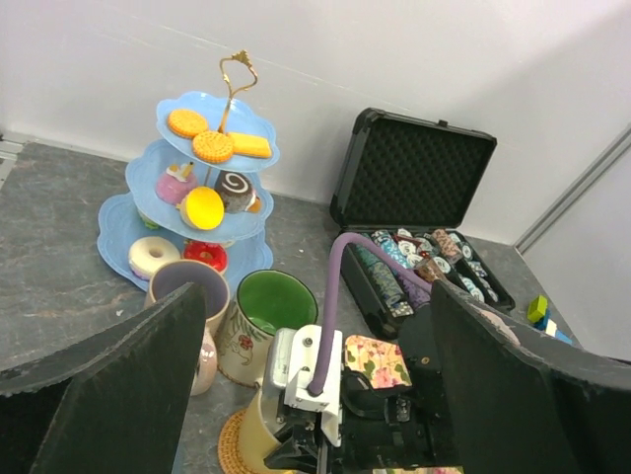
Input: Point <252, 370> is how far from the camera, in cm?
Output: About 51.2 centimeters.
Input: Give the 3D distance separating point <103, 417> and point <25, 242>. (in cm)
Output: About 59.4 centimeters, straight-line.
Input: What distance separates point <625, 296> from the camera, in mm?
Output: Maybe 878 millimeters.
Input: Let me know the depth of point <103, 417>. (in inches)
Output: That's 3.1 inches.
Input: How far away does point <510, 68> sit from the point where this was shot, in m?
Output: Somewhere near 0.787 meters.
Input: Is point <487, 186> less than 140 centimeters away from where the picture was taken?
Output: Yes
